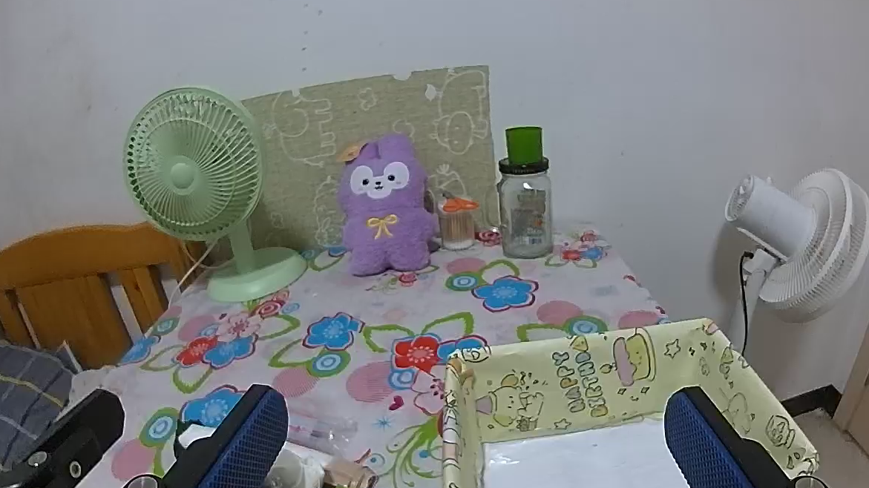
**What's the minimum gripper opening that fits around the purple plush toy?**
126 millimeters

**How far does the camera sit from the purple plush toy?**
645 millimeters

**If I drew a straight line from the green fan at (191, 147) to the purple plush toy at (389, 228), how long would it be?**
301 millimeters

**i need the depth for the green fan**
486 millimeters

